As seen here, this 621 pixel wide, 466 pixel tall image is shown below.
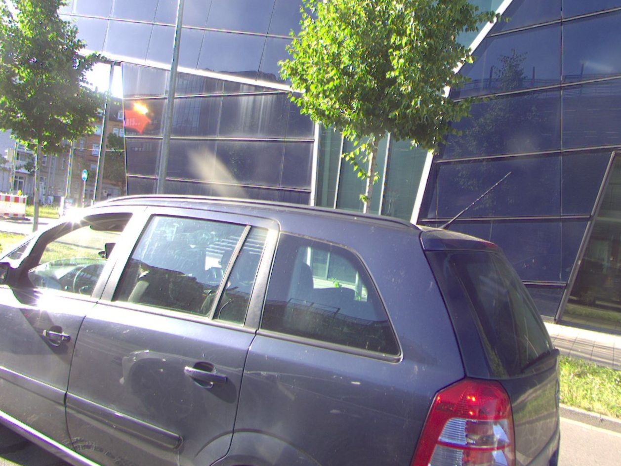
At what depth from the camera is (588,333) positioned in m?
9.39

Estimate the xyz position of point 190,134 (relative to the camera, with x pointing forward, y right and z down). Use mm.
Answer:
(16273, -3939, -3134)

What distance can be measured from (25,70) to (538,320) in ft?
40.4

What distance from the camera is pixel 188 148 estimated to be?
16340 millimetres

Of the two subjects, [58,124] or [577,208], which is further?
[58,124]

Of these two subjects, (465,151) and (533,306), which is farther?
(465,151)

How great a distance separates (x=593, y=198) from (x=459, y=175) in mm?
2821

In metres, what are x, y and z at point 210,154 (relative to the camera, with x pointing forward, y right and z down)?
(15.73, -3.19, -2.39)

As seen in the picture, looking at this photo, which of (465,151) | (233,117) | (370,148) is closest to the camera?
(370,148)

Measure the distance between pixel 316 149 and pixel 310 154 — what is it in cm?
26

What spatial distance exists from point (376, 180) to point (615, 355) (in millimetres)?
4787

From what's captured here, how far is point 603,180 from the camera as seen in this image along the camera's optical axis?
384 inches

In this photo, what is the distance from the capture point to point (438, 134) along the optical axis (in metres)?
6.89

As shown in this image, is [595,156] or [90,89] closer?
[595,156]

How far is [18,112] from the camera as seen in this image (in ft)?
38.8

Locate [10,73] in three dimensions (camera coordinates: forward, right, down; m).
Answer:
(11.93, -7.17, -3.67)

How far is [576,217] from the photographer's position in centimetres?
990

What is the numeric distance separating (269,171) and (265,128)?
129cm

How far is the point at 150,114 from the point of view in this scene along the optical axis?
17.5 metres

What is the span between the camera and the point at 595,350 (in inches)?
313

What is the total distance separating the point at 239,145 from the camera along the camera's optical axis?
15072 millimetres

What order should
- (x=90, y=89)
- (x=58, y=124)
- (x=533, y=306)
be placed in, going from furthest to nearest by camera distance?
1. (x=90, y=89)
2. (x=58, y=124)
3. (x=533, y=306)

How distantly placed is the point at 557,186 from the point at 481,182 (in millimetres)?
1575
